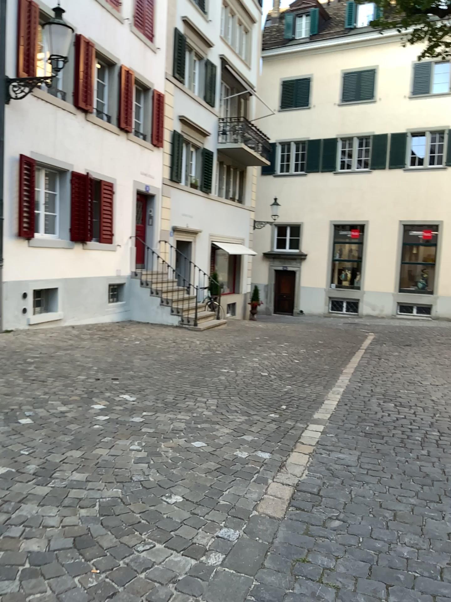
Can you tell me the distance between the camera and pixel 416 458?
135 inches

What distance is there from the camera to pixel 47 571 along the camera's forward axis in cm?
199

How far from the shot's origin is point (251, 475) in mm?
3033

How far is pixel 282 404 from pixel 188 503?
218cm

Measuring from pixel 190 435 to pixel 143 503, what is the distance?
111 centimetres

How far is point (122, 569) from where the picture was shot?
2.05m

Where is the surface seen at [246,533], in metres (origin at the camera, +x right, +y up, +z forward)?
(0.10, -1.13, 2.38)

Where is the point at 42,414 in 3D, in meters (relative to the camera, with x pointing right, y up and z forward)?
(-1.41, -0.92, 3.88)

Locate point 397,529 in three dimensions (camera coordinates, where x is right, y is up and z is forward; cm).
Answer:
(85, -116, 249)

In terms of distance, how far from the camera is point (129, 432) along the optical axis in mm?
3619

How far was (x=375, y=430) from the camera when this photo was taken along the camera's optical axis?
4.00 metres

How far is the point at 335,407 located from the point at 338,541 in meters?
2.35

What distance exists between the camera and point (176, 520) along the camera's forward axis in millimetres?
2439

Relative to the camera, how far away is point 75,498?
8.42 feet

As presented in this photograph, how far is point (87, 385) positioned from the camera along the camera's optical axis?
4.85 m
